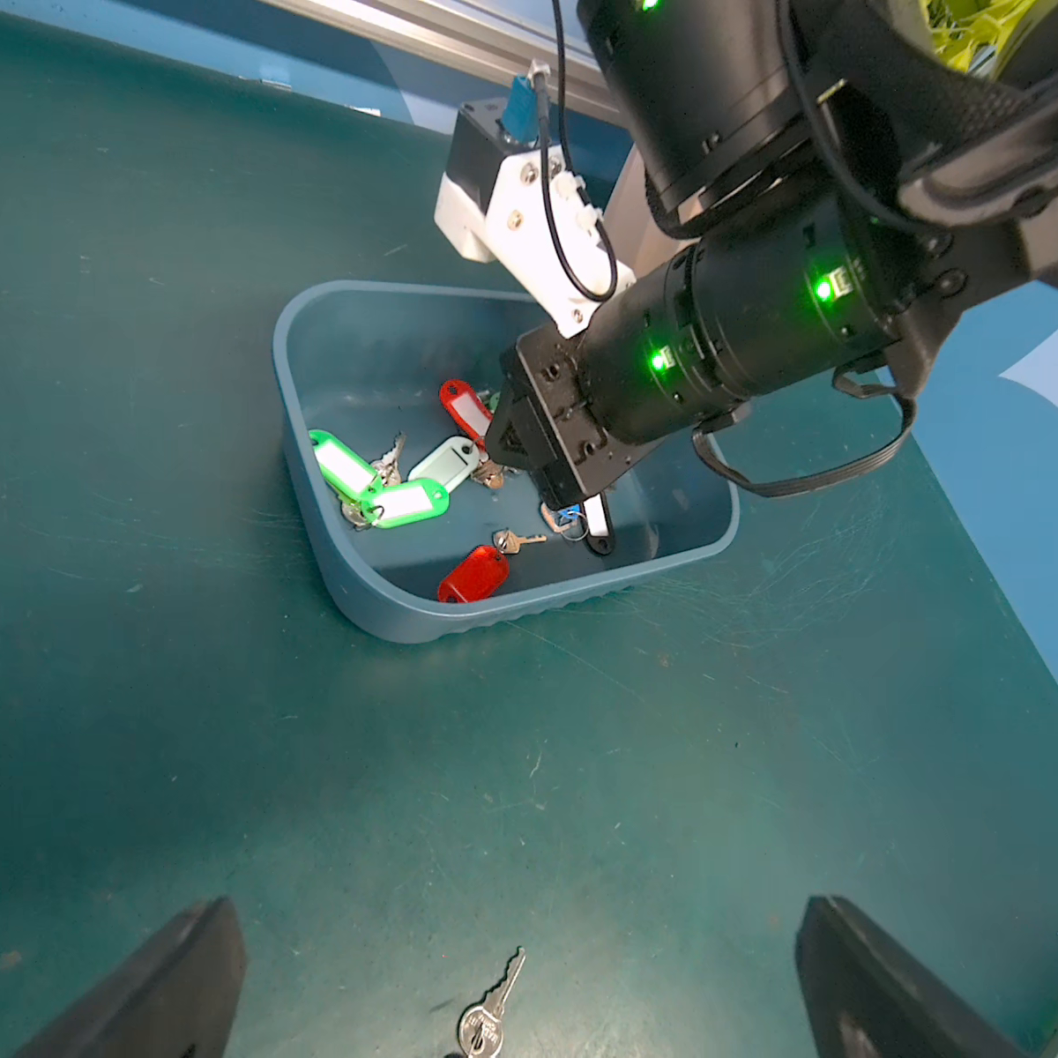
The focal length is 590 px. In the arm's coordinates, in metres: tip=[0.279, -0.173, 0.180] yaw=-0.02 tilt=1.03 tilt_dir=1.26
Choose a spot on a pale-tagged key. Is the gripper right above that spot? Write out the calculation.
Pale-tagged key: at (480, 1023)
Where the gripper would land: (330, 904)
Gap right in the image ~ 0.064 m
Gap up in the image ~ -0.039 m
Image right, in the arm's axes = (cos(yaw), sin(yaw)) = (cos(-0.02), sin(-0.02)) = (1.000, -0.020)
Image up, in the arm's axes = (-sin(yaw), cos(yaw)) = (0.020, 1.000)
Move = gap right * image right + gap up * image up = 0.064 * (1.000, -0.020) + (-0.039) * (0.020, 1.000) = (0.063, -0.040) m
Target = tip + move = (0.279, -0.173) + (0.063, -0.040) = (0.342, -0.213) m
Length of the move = sqrt(0.063**2 + (-0.040)**2) = 0.075 m
Lined up (within 0.02 m)? 0.075 >= 0.02, so no
